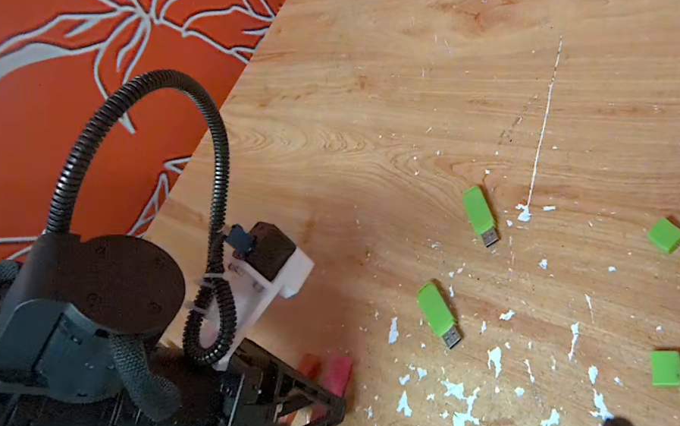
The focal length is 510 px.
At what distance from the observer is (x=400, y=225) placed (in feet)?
1.561

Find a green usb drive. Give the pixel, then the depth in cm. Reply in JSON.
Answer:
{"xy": [480, 215], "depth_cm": 40.9}

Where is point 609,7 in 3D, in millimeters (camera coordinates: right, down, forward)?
(247, -176, 414)

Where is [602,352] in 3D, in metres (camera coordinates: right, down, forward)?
(0.170, 0.084, 0.310)

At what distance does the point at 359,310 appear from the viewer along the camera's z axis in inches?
18.32

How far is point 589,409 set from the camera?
30.3cm

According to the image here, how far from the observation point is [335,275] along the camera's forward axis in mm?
504

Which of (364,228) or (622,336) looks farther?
(364,228)

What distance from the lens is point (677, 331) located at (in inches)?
11.17

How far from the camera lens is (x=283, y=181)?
0.631 metres

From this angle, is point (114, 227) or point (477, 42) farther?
point (114, 227)

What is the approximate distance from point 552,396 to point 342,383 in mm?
177

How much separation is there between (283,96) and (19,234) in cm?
36.4

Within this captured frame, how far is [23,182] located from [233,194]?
0.881 feet

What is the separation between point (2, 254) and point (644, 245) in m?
0.746

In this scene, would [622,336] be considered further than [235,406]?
No

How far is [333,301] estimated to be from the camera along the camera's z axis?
49.2 centimetres

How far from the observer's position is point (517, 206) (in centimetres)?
39.7

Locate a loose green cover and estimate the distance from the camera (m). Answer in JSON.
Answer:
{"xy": [667, 236], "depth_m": 0.302}
